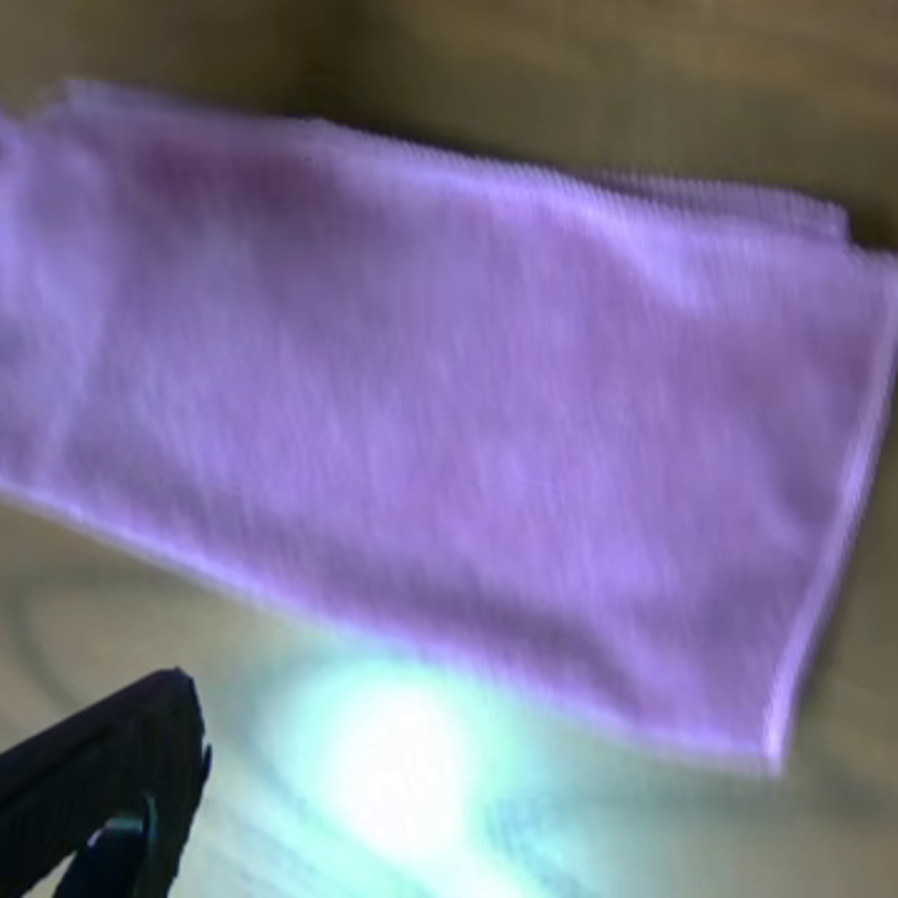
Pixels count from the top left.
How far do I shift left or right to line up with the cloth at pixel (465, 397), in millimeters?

left: 28 mm

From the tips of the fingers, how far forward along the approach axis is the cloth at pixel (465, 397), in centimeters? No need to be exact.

approx. 16 cm

